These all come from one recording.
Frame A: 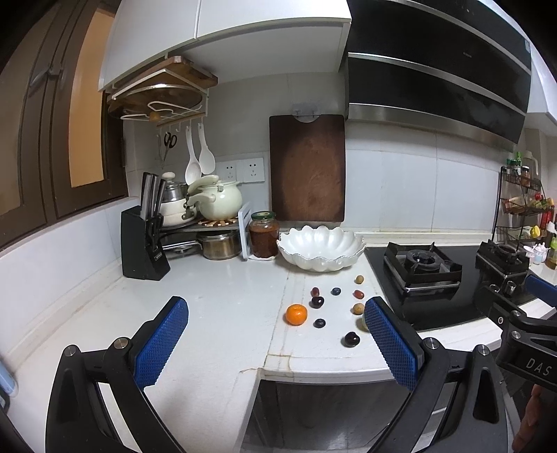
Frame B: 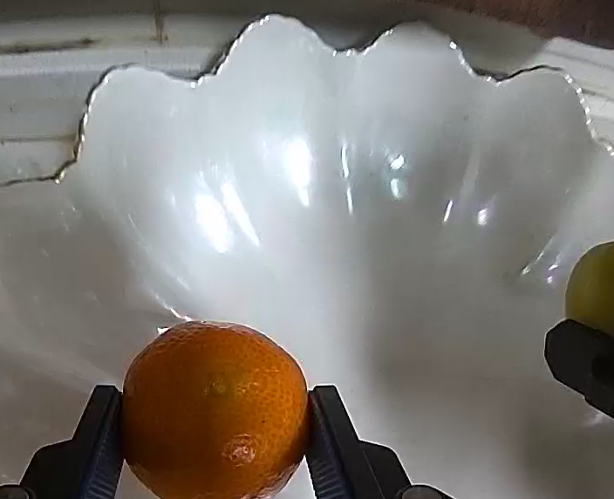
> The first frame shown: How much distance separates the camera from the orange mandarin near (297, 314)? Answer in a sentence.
The distance from the camera to the orange mandarin near (297, 314) is 40.5 cm.
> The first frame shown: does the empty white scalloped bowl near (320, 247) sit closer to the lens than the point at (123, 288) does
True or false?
False
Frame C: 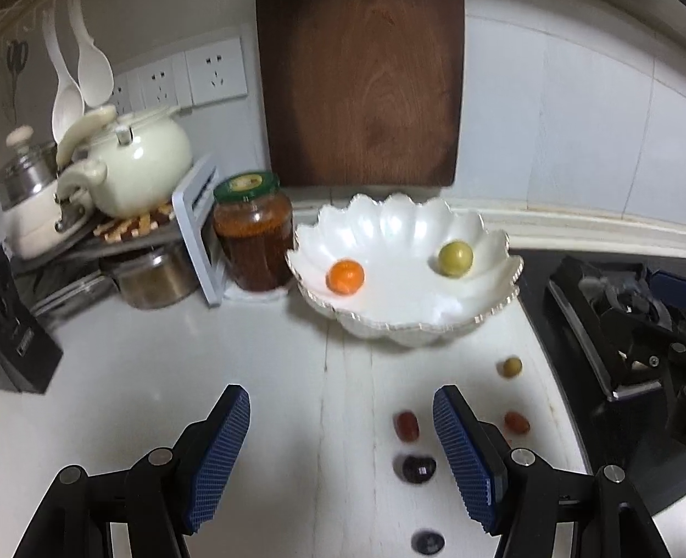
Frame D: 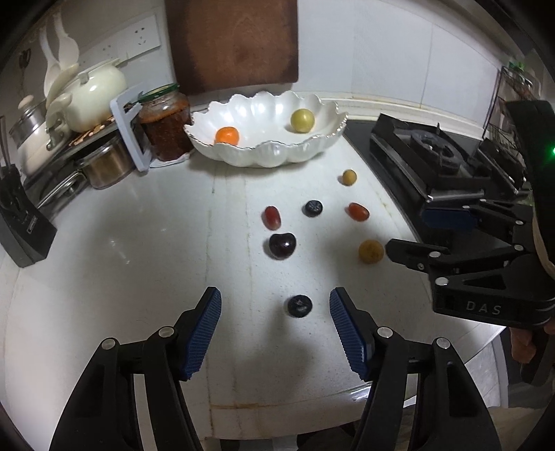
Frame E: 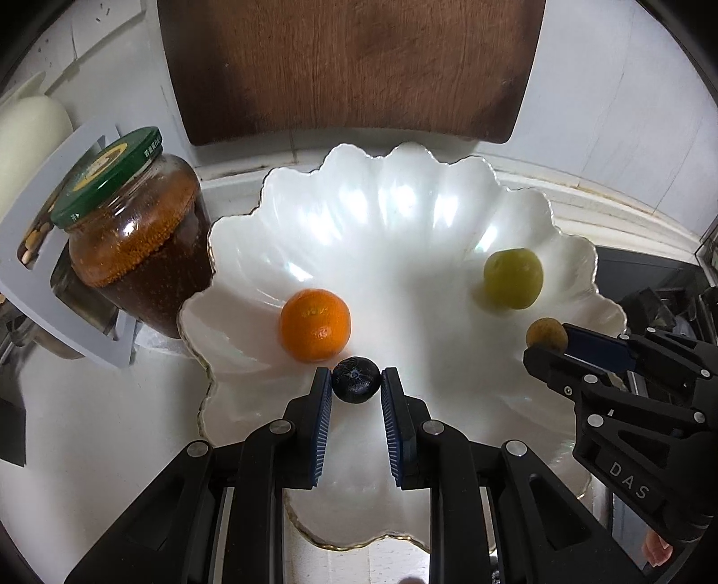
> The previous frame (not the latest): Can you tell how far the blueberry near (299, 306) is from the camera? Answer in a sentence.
The blueberry near (299, 306) has a depth from the camera of 18.0 cm.
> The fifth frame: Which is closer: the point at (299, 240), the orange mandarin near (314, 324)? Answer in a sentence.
Looking at the point at (299, 240) and the orange mandarin near (314, 324), the camera sits closer to the orange mandarin near (314, 324).
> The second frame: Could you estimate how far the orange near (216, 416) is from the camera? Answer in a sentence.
Along the camera's viewing axis, the orange near (216, 416) is 9.7 cm out.
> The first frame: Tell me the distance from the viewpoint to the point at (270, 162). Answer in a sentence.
Along the camera's viewing axis, the point at (270, 162) is 73.4 cm out.
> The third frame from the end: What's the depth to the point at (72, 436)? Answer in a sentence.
The photo places the point at (72, 436) at a depth of 26.7 cm.
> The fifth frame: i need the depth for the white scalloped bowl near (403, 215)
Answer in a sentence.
Looking through the camera, the white scalloped bowl near (403, 215) is about 23.1 cm away.
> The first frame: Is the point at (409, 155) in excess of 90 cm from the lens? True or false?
False
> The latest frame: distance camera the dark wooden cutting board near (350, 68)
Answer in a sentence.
The camera sees the dark wooden cutting board near (350, 68) at a depth of 13.5 cm.
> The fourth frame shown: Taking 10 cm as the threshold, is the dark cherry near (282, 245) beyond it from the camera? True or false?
True
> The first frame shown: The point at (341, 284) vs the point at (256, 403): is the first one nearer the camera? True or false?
False
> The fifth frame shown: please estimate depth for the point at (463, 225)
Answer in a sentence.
The depth of the point at (463, 225) is 22.8 cm.
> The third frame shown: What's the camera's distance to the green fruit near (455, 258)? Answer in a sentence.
The green fruit near (455, 258) sits 41.8 cm from the camera.
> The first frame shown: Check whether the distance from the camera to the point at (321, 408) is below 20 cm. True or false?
False
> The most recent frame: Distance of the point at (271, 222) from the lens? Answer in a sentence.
The depth at the point at (271, 222) is 18.3 cm.
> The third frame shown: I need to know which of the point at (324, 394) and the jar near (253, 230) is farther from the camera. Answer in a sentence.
Between the jar near (253, 230) and the point at (324, 394), the one that lies farther from the camera is the jar near (253, 230).
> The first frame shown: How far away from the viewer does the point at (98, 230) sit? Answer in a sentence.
From where the picture was taken, the point at (98, 230) is about 52.9 cm away.
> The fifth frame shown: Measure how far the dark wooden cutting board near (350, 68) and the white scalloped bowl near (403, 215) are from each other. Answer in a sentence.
Measured point to point, the dark wooden cutting board near (350, 68) and the white scalloped bowl near (403, 215) are 13.4 cm apart.
